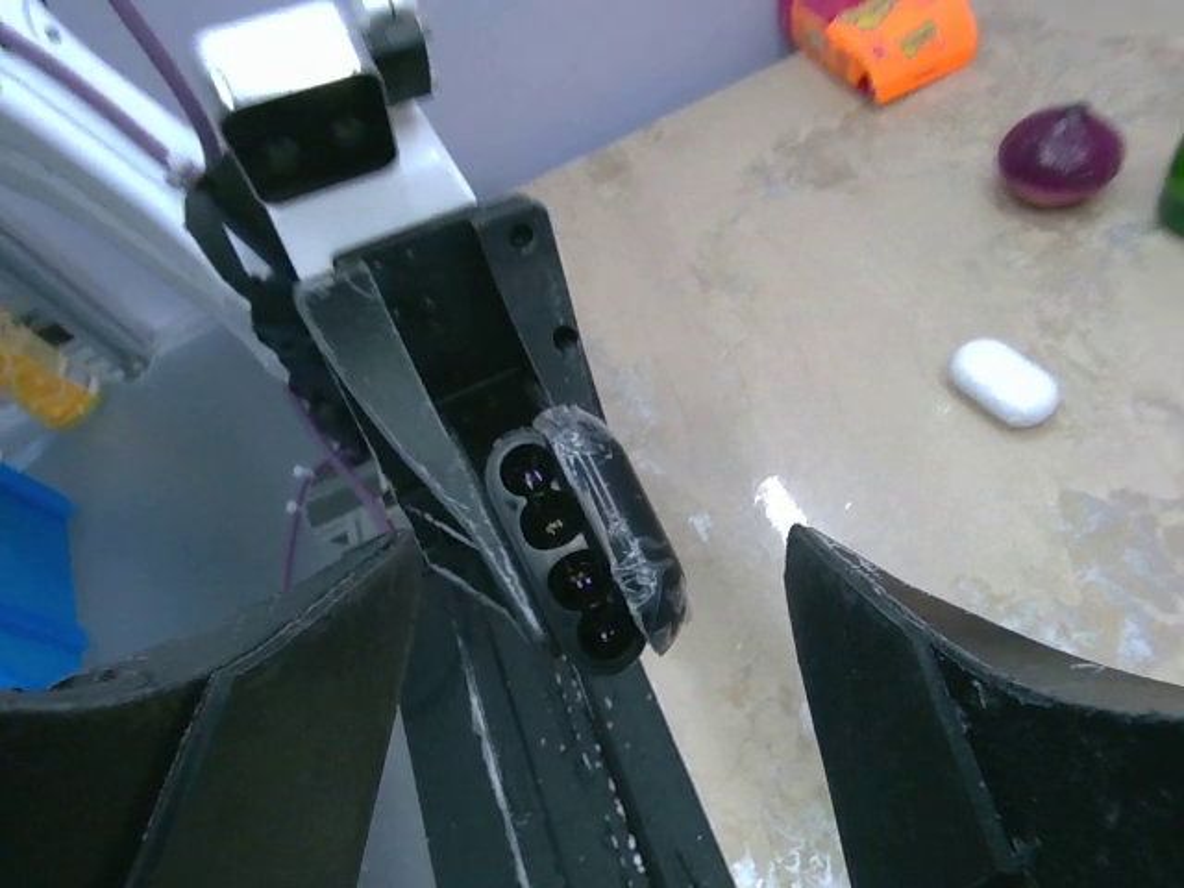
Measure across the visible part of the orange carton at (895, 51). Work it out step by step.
True span ≈ 14.2 cm
Edges: (805, 51), (974, 51)
Span in the image = 974 - 805 = 169 px
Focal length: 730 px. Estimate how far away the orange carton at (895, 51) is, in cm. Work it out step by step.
Depth = focal length * true span / span in the image = 730 * 14.2 / 169 = 61.3 cm
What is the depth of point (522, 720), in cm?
42.7
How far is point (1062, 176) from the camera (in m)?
0.48
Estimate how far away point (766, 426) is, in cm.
49.1
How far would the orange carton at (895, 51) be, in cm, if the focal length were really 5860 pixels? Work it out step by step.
Depth = focal length * true span / span in the image = 5860 * 14.2 / 169 = 492.4 cm
